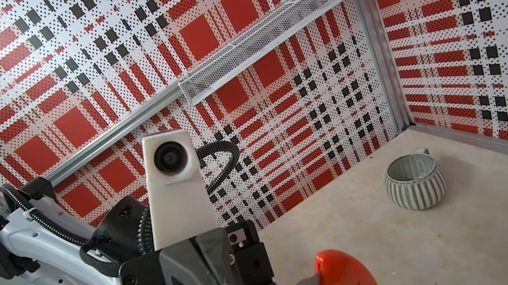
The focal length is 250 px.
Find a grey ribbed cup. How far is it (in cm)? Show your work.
Location: (414, 183)
Edges: (406, 155), (424, 209)
Size in the image = sqrt((424 - 406)^2 + (209 - 155)^2) = 57 px
Physical size: about 11.0 cm
Depth = focal length * physical size / size in the image = 250 * 11.0 / 57 = 48.2 cm
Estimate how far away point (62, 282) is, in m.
0.379
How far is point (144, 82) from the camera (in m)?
0.616
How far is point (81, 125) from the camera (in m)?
0.620
